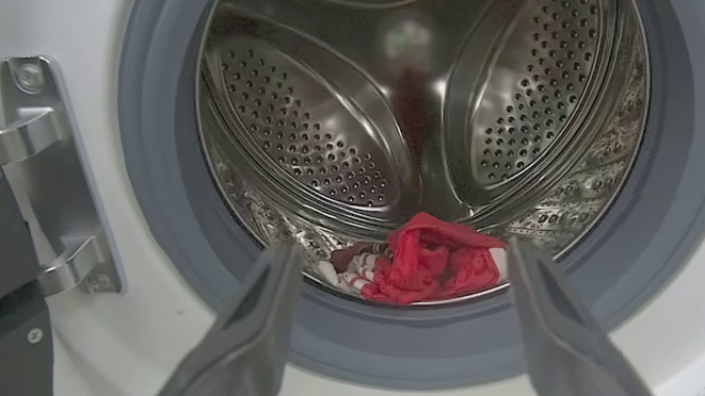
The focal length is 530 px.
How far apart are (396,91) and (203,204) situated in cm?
38.2

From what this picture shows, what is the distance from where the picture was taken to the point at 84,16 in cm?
27.4

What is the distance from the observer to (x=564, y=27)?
2.053 ft

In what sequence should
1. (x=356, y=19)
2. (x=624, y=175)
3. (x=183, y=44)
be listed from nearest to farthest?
1. (x=183, y=44)
2. (x=624, y=175)
3. (x=356, y=19)

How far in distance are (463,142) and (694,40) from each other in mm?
439

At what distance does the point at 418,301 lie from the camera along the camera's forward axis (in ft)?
1.430

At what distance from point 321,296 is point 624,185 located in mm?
241

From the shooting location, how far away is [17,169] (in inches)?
11.93

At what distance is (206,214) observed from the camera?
1.124ft

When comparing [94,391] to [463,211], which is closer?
[94,391]

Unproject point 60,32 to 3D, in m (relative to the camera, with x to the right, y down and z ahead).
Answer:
(-0.143, -0.081, 0.278)

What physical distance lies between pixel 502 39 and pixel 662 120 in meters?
0.354

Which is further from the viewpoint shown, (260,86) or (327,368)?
(260,86)

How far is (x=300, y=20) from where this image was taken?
63.3cm

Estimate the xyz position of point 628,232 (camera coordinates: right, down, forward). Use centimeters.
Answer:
(18.4, 2.3, 33.3)

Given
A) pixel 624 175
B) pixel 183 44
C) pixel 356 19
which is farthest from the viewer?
pixel 356 19

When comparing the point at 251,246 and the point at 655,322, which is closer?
the point at 655,322

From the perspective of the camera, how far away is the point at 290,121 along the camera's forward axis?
2.336 feet

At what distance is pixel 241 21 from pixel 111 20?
38.8cm

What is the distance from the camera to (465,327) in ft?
1.287

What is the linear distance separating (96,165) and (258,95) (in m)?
0.403

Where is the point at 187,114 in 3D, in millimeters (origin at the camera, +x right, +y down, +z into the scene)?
(-92, -46, 310)

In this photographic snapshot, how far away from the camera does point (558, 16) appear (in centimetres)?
62.0
